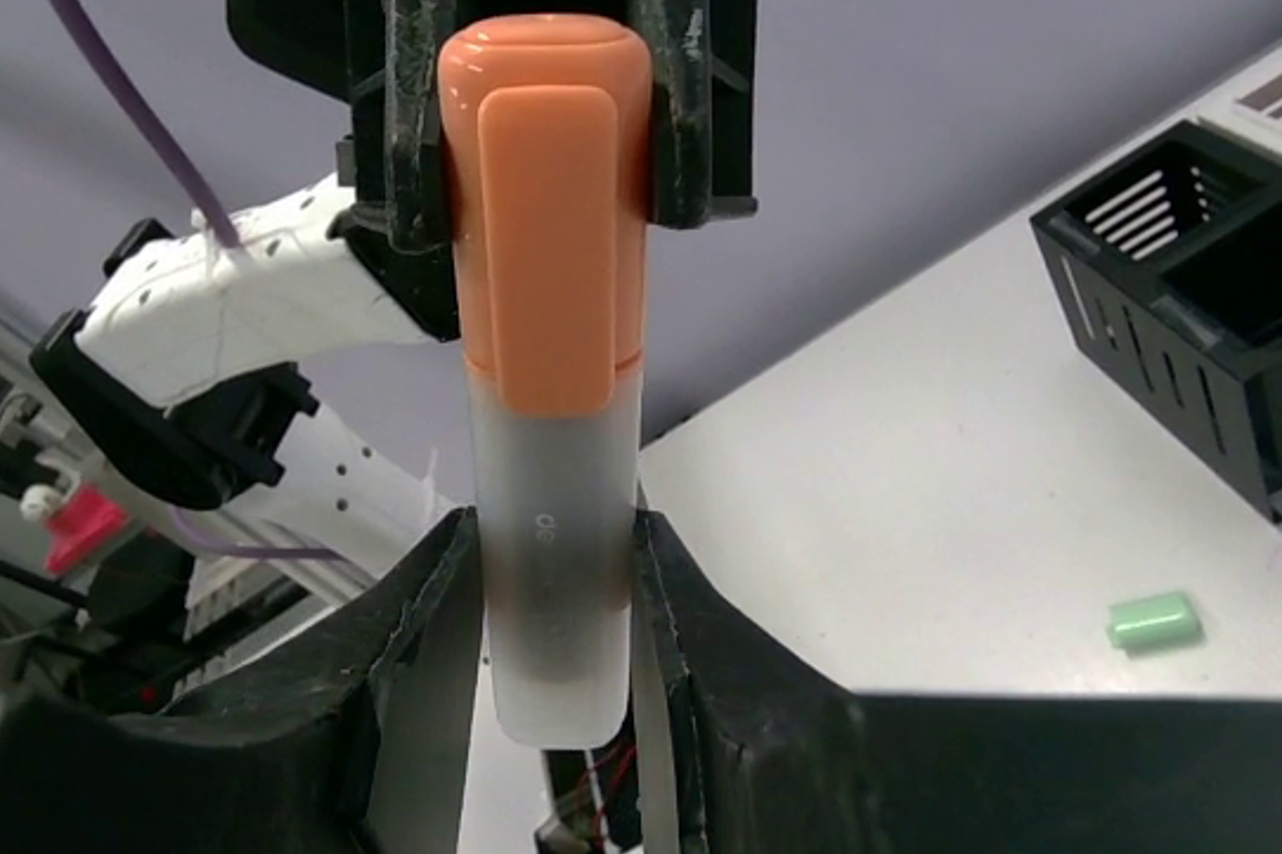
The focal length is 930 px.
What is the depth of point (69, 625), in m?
2.48
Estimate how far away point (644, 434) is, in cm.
90.4
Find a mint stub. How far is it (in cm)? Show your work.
Position in the image: (1153, 618)
Edges: (1148, 596), (1159, 652)
Apparent size = sqrt((1159 - 1148)^2 + (652 - 596)^2) = 57 px
Physical size ≈ 3.0 cm
Depth = focal length * physical size / apparent size = 930 * 3.0 / 57 = 48.9 cm
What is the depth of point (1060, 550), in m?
0.57
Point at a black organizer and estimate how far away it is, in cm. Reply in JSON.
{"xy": [1212, 287], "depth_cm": 51.6}
